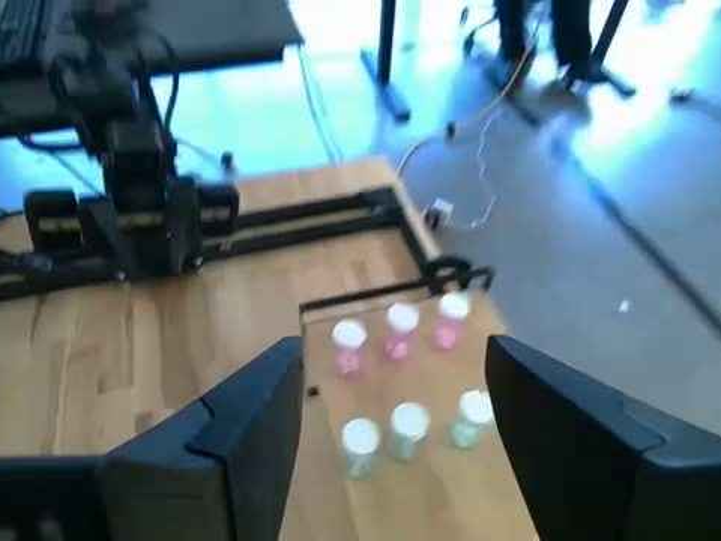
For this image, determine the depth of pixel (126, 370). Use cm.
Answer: I'd estimate 61.0 centimetres.
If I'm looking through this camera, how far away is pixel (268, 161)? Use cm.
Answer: Roughly 228.4 centimetres.
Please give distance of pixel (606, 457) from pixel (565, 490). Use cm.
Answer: Around 1.3 centimetres, point to point.
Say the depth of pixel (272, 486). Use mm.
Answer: It's roughly 79 millimetres from the lens.
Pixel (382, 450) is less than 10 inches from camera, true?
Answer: No
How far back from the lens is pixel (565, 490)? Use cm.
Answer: About 7.6 centimetres.
